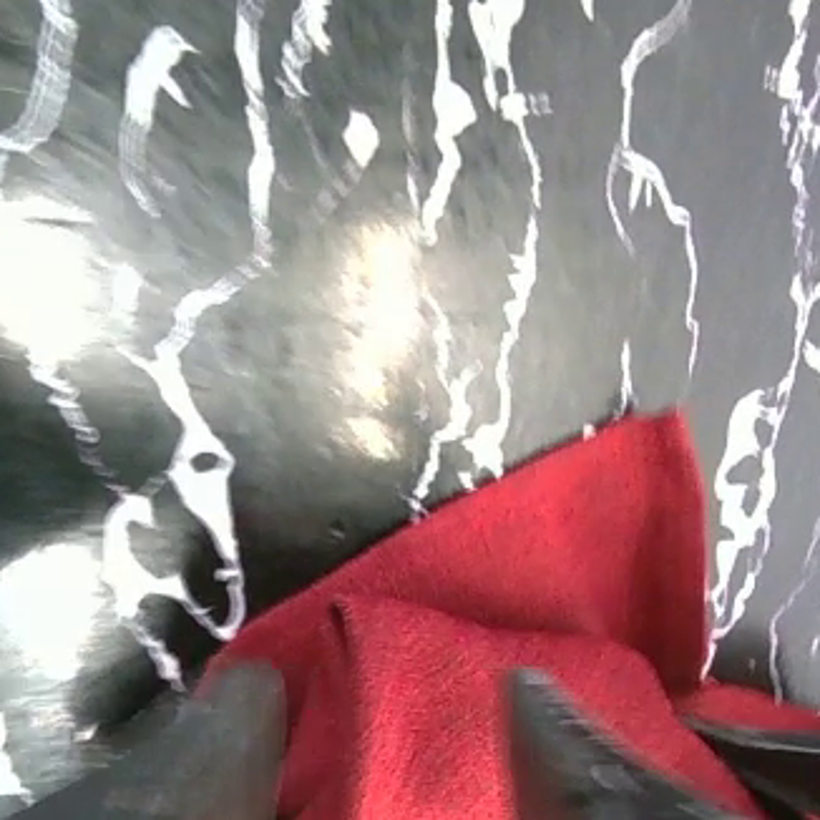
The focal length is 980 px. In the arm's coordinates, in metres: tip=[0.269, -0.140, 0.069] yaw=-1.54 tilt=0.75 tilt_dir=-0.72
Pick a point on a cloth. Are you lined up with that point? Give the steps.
Cloth: at (562, 572)
Where the gripper would land if lowered vertically: (230, 571)
Error right in the picture ≈ 0.084 m
Error up in the picture ≈ -0.015 m
Picture right, in the arm's axes = (cos(yaw), sin(yaw)) = (cos(-1.54), sin(-1.54)) = (0.031, -1.000)
Picture up, in the arm's axes = (-sin(yaw), cos(yaw)) = (1.000, 0.031)
Move = error right × picture right + error up × picture up = 0.084 × (0.031, -1.000) + (-0.015) × (1.000, 0.031) = (-0.012, -0.084) m
Target = tip + move = (0.269, -0.140) + (-0.012, -0.084) = (0.257, -0.224) m
Length of the move = √((-0.012)² + (-0.084)²) = 0.085 m
Lined up (within 0.02 m)? 0.085 ≥ 0.02, so no
